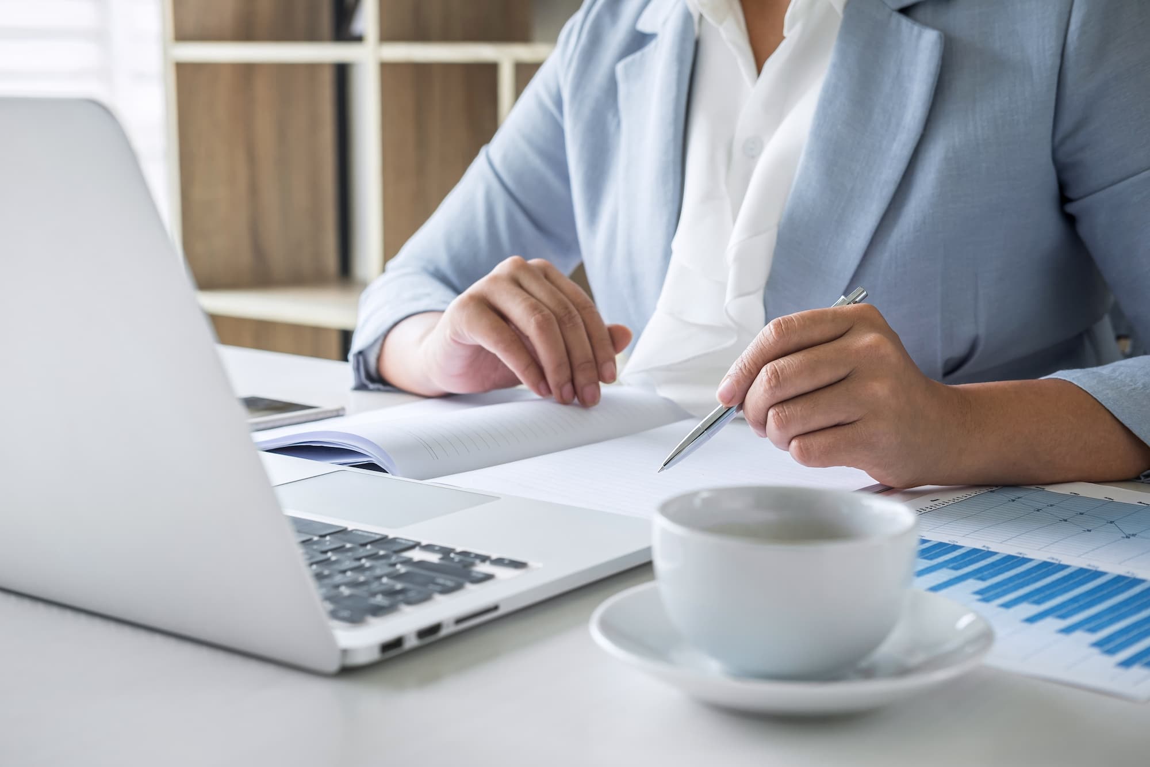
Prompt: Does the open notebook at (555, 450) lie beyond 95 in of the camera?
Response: no

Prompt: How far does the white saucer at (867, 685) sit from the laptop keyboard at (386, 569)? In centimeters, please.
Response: 23.0

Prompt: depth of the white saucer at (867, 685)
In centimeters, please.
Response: 65.5

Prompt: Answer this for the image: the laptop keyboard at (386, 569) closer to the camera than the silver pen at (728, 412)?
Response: yes

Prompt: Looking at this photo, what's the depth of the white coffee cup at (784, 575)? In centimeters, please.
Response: 65.6

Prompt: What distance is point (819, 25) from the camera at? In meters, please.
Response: 1.276

